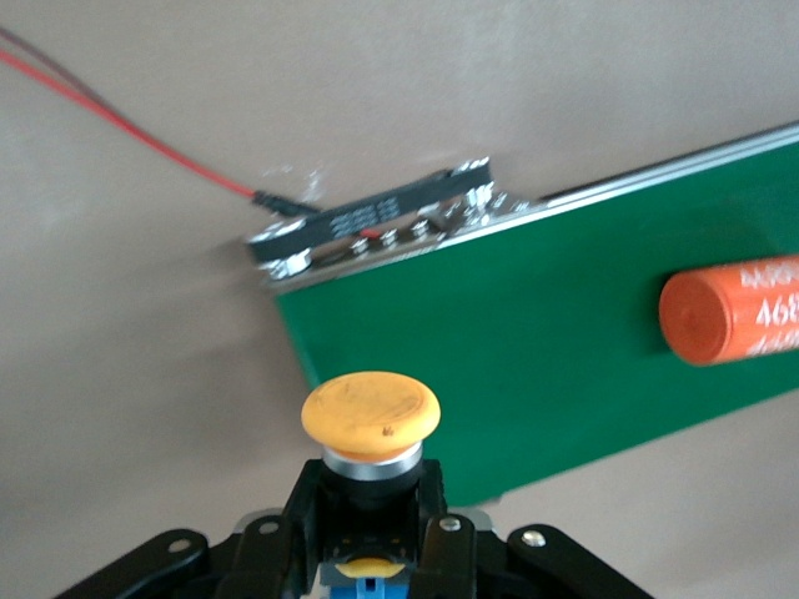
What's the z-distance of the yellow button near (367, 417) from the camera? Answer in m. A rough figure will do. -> 0.13
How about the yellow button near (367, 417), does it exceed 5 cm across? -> Nope.
